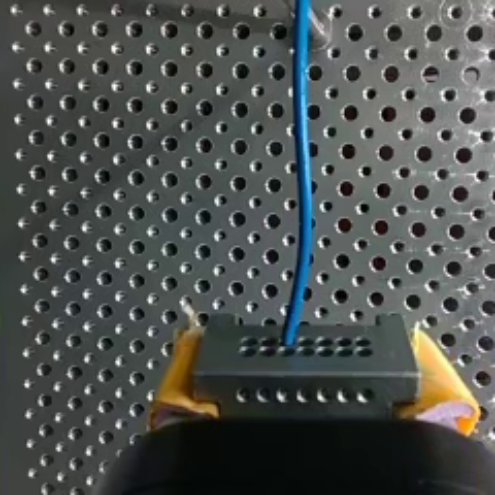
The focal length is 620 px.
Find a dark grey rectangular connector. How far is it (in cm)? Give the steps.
Position in the image: (341, 376)
Endpoints: (196, 367), (417, 367)
Span in pixels = 417 − 196 = 221 px
Actual span ≈ 4.0 cm
Depth = focal length × actual span / span in pixels = 620 × 4.0 / 221 = 11.2 cm
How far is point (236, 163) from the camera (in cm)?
34.4
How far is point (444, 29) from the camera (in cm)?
31.5
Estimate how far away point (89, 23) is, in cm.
34.4
